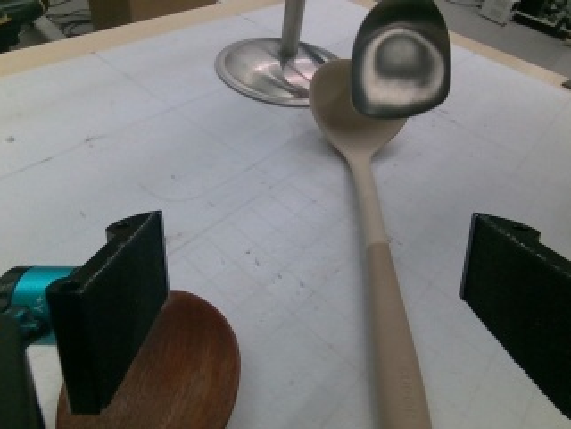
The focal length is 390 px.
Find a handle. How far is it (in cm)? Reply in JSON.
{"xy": [400, 394], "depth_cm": 17.7}
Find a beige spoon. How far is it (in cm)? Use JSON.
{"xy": [355, 133], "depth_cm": 32.2}
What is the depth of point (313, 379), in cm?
19.3
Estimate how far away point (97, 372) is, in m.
0.067
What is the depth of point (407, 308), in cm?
22.8
